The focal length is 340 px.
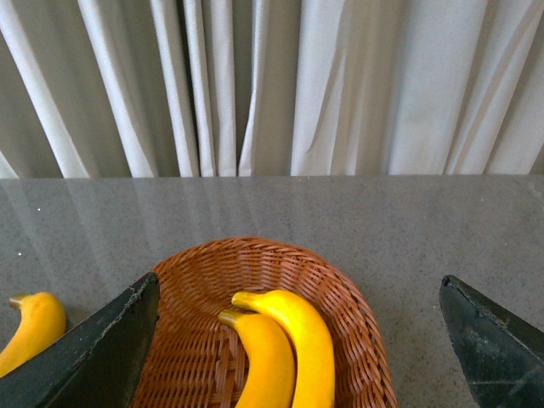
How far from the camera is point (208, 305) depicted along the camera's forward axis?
366 millimetres

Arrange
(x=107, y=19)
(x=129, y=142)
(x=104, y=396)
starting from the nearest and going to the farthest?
(x=104, y=396)
(x=107, y=19)
(x=129, y=142)

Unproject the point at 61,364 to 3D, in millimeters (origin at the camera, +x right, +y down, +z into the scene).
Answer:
(-39, 29, 63)

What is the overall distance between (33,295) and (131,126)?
327 millimetres

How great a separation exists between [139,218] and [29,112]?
304 millimetres

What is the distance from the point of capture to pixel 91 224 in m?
0.52

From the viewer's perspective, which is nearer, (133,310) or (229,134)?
(133,310)

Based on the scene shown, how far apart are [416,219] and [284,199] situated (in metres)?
0.21

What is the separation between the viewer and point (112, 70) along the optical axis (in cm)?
53.2

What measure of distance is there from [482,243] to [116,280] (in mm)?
495

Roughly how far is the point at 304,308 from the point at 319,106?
1.137ft

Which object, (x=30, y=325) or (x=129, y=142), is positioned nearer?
(x=30, y=325)

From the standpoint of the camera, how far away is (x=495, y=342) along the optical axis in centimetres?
7.8

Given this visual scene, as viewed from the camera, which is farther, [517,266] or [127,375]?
[517,266]

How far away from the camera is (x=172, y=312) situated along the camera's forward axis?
1.135 ft

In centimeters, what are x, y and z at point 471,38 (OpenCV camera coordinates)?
(28.3, -24.1, 47.6)

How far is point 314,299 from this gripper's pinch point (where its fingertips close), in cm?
25.8

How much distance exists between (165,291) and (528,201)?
58.5 centimetres

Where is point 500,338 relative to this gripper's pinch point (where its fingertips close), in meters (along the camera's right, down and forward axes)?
(0.044, 0.007, -0.024)

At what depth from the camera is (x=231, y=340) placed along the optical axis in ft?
1.09

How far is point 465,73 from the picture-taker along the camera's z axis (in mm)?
505

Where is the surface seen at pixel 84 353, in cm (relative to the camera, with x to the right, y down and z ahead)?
(-3.7, 2.9, 6.6)

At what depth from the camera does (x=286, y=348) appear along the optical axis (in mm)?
289

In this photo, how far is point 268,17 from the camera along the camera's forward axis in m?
0.48

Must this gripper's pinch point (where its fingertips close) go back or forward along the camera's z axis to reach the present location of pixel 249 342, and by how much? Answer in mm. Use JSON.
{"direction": "forward", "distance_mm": 200}

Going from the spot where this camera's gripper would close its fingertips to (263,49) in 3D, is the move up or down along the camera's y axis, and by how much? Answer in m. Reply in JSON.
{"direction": "up", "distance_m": 0.260}

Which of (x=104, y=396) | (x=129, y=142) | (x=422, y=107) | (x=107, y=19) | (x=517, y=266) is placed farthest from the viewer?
(x=129, y=142)
